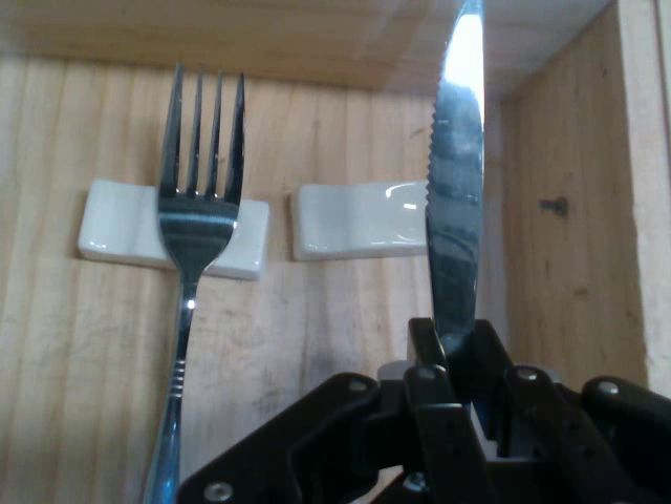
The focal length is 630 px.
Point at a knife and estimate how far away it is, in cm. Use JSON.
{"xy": [457, 209], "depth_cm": 16.7}
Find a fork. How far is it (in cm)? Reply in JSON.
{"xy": [200, 231], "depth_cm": 25.9}
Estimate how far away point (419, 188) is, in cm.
28.1
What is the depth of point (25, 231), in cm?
26.9
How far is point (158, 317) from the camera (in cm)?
26.7
